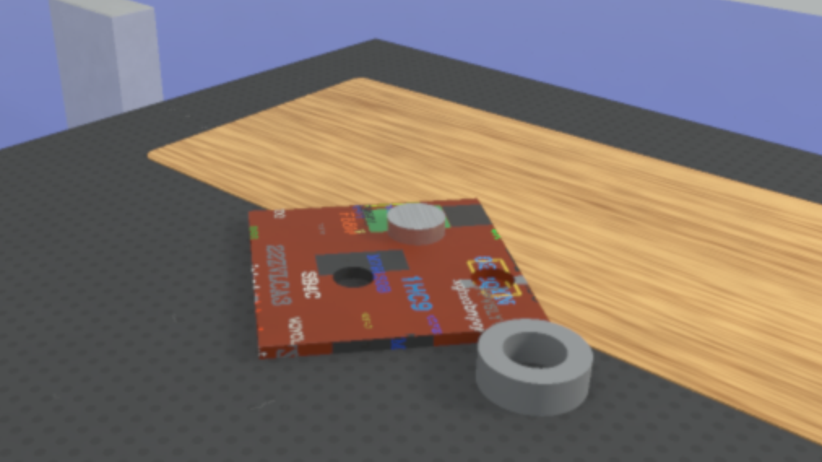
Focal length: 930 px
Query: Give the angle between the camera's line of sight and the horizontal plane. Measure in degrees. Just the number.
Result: 27
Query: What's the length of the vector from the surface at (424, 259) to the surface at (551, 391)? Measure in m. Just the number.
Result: 0.14
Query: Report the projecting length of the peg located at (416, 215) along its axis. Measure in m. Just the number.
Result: 0.01
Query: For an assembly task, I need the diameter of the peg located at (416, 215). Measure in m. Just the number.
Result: 0.04
